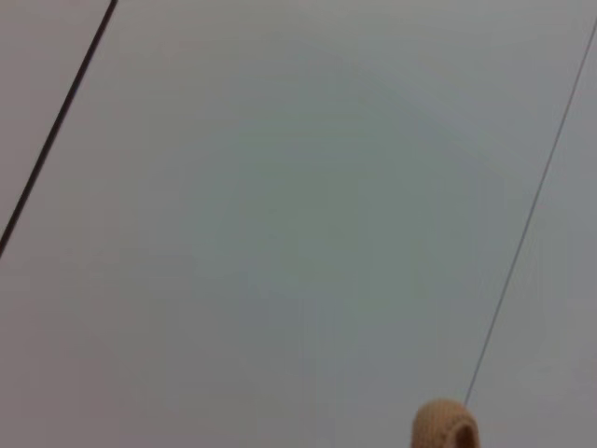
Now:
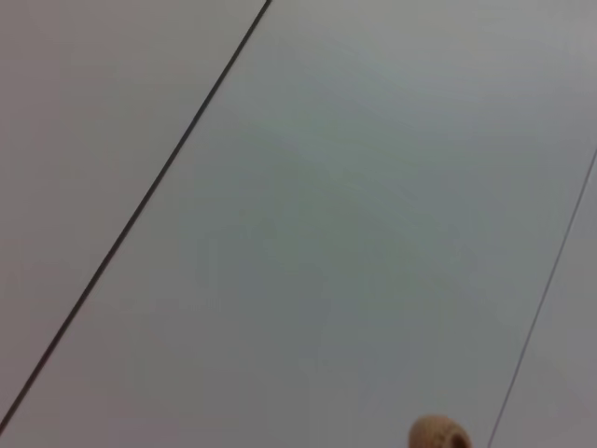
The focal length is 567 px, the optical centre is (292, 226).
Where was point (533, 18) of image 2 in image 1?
out of view
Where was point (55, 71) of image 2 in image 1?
out of view
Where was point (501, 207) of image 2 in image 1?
[514, 41]
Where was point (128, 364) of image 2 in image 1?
[102, 248]
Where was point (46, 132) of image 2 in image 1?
out of view
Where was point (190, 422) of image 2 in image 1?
[182, 304]
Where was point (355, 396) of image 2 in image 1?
[361, 262]
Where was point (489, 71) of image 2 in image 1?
out of view
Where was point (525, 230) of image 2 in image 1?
[542, 65]
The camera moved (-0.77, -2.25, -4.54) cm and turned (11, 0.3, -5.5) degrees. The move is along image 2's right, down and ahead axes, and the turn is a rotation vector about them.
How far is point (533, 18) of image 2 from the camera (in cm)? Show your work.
Same point in image 1: out of view, so can't triangulate
Estimated depth ≈ 54.2 cm
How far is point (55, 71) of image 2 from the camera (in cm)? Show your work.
Same point in image 1: out of view, so can't triangulate
Estimated depth ≈ 32.3 cm
